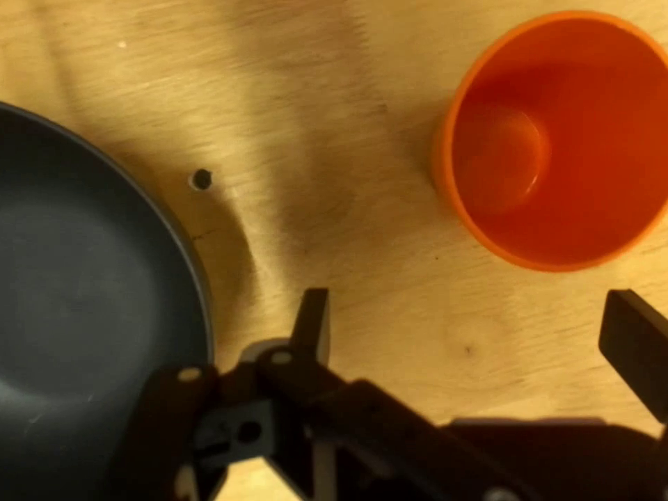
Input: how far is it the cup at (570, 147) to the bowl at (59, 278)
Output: 0.232m.
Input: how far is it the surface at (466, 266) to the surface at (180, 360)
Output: 0.136m.
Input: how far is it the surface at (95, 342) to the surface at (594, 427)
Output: 0.220m.
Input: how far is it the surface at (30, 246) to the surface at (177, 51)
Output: 0.108m.
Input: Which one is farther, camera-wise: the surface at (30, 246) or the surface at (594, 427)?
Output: The surface at (30, 246).
